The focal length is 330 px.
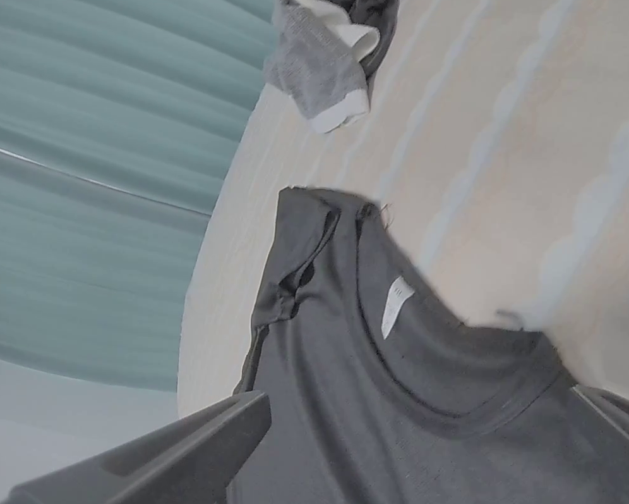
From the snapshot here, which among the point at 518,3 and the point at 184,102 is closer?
the point at 518,3

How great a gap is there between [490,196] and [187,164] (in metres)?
1.711

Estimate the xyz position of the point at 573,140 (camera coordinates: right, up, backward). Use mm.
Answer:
(109, 49, -107)

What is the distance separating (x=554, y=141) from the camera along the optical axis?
0.379 feet

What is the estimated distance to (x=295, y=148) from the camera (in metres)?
0.481

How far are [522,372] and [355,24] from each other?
337 millimetres

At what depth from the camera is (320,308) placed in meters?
0.279

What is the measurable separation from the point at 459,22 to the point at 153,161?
168.0 centimetres

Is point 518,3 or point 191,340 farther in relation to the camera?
point 191,340

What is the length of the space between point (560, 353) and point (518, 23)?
19.0 cm

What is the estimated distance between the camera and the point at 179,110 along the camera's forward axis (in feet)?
4.835

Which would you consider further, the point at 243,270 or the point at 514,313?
the point at 243,270

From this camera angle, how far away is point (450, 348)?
0.149m

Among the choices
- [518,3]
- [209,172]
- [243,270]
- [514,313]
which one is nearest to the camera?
[514,313]

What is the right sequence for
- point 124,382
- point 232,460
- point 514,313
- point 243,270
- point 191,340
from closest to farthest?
1. point 232,460
2. point 514,313
3. point 243,270
4. point 191,340
5. point 124,382

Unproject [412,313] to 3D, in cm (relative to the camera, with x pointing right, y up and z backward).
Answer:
(5.4, -3.5, -17.9)

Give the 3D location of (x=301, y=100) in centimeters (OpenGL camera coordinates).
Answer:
(-2.2, 18.1, -37.9)

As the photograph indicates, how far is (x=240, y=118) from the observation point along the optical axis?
1.551 meters

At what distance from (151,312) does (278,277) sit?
2119mm

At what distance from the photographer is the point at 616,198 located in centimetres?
8.7

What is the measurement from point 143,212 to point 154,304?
0.661 metres

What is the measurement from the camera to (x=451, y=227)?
16.7cm

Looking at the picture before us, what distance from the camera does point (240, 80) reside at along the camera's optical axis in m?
1.446
